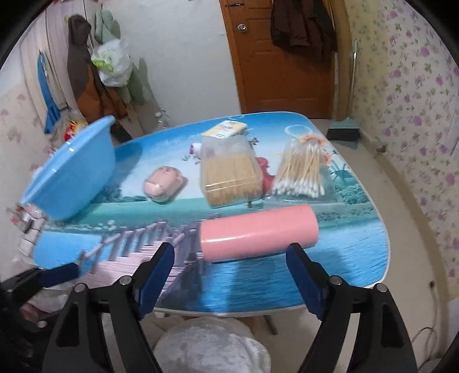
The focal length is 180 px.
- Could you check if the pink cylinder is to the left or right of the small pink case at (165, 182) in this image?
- right
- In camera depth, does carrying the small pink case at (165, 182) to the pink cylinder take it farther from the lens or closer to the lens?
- closer
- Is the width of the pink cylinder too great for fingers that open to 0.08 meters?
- no
